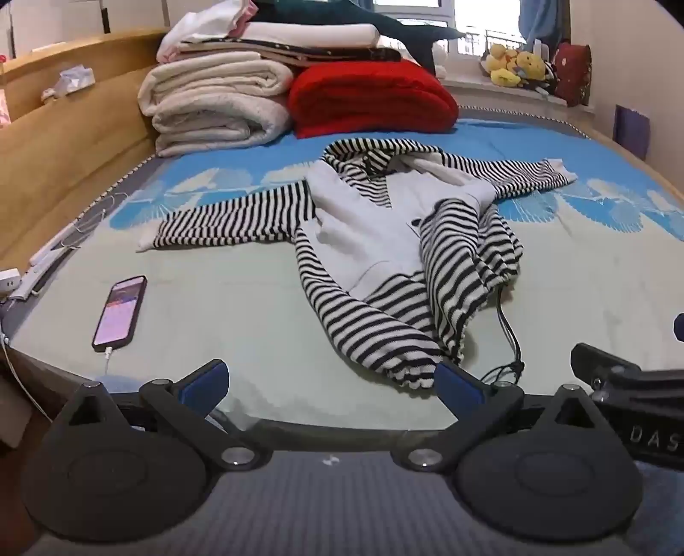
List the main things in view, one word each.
Bed, jacket, phone, blankets, toys, window, gripper
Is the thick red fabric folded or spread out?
folded up
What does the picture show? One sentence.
A gripper faces a bed with a black-and-white striped garment laid out on it, a phone plugged into a cable to the left, and a pile of folded bedding at the back.
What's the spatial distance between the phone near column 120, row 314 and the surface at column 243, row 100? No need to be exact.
877 mm
